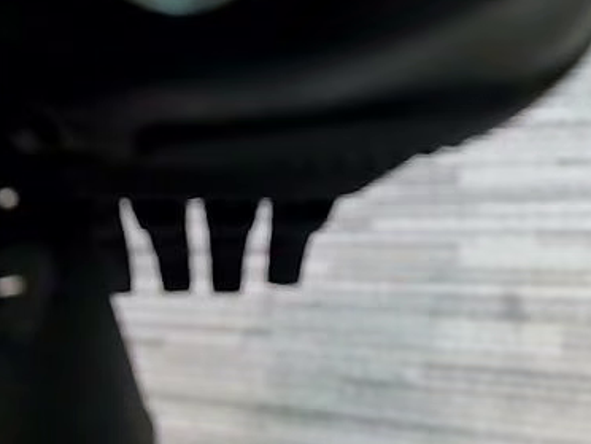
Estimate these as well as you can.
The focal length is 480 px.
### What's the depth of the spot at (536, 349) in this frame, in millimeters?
558

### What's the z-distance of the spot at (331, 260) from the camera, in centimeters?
64.2

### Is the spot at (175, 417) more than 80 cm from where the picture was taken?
No

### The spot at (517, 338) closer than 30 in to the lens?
Yes

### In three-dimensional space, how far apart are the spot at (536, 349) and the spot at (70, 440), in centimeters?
59.3

